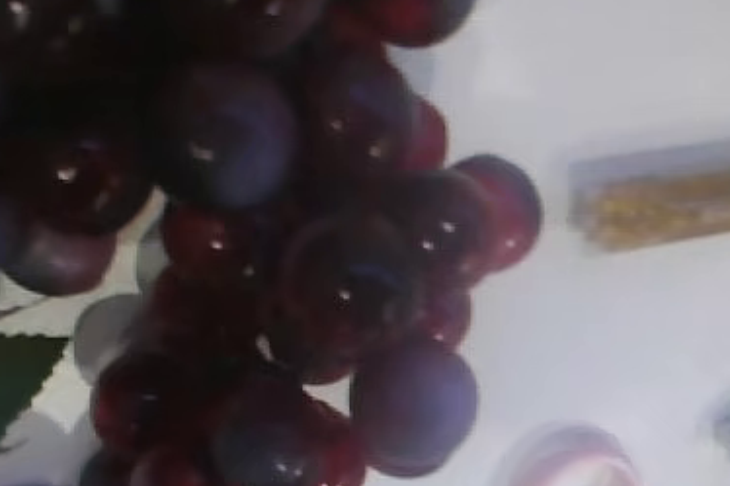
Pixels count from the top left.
Tell me how wide the grape at (225, 118) is. (in millimeters)
Answer: 16 mm.
i need the depth for the grape at (225, 118)
a: 106 mm b: 218 mm c: 448 mm d: 52 mm
Answer: a: 106 mm
